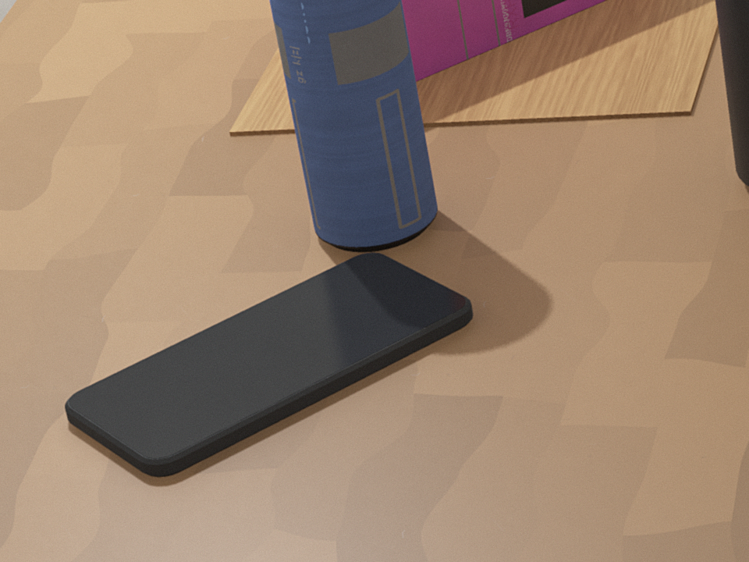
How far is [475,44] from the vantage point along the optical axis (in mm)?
1442

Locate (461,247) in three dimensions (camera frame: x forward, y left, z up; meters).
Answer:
(1.287, -0.036, 0.014)

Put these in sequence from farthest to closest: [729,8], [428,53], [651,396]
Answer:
[428,53] → [729,8] → [651,396]

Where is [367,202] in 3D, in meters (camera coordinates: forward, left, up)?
(1.281, 0.003, 0.032)

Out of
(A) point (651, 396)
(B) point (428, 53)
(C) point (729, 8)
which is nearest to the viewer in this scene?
(A) point (651, 396)

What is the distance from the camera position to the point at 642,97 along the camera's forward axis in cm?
137.8

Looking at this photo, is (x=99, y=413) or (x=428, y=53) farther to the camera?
(x=428, y=53)

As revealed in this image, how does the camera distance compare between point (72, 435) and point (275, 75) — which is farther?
point (275, 75)

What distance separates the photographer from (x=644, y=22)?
1448 mm

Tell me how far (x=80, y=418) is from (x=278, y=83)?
0.991 ft

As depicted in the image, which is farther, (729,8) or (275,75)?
(275,75)

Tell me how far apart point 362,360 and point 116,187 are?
0.230m

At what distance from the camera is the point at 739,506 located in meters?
1.085

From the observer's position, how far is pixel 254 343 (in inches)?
48.33

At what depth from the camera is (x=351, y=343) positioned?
3.985ft

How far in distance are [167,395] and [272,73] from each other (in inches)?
11.84

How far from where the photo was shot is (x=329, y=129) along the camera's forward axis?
1.267m

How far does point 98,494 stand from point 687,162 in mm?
313

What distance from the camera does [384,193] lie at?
1280 millimetres

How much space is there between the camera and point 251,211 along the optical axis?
4.422ft

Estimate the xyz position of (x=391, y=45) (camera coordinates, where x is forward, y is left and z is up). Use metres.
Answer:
(1.258, -0.007, 0.095)

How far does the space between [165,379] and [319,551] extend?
0.139 metres

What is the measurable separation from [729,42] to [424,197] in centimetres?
14.4
